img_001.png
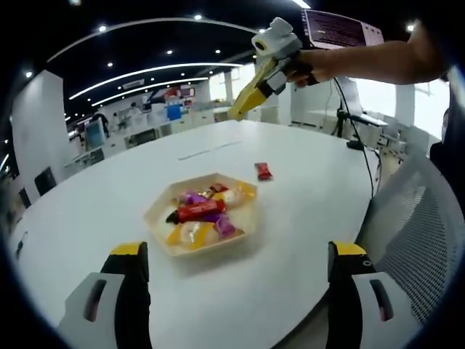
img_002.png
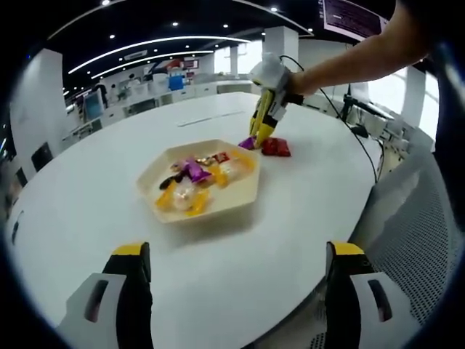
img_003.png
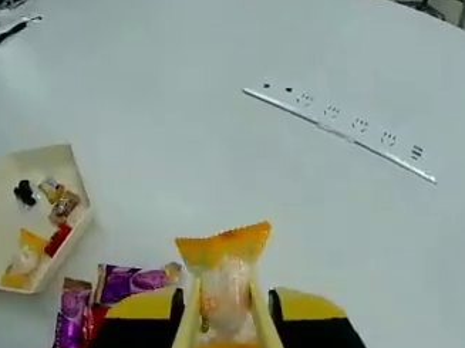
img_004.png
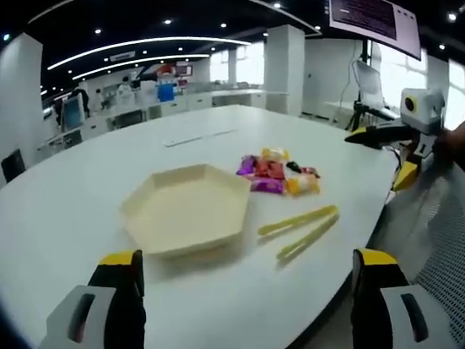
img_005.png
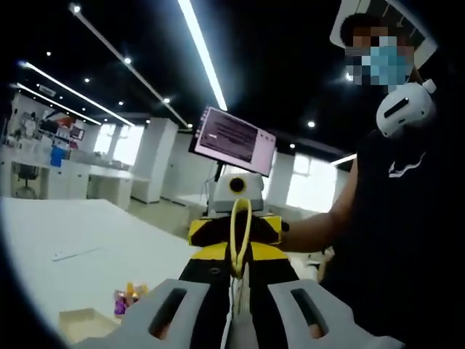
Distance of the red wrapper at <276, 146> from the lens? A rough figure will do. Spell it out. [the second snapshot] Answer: Thirty-five centimetres.
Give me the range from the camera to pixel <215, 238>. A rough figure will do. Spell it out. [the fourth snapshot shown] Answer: Nineteen centimetres.
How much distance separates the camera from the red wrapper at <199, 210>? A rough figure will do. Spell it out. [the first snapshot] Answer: Twenty-five centimetres.
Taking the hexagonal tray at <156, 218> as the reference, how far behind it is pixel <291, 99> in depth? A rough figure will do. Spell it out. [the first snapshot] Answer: Four hundred forty-two centimetres.
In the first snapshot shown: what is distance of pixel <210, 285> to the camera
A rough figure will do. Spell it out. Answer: Sixteen centimetres.
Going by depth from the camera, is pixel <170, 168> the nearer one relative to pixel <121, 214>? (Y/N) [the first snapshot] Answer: N.
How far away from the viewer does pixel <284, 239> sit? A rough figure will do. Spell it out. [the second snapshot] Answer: Eighteen centimetres.
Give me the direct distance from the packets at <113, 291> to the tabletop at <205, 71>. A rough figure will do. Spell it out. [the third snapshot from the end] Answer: Thirty-six centimetres.
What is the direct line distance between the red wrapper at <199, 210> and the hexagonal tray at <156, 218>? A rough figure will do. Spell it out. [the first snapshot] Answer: Nine centimetres.
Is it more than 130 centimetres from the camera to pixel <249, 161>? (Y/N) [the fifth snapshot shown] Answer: N.
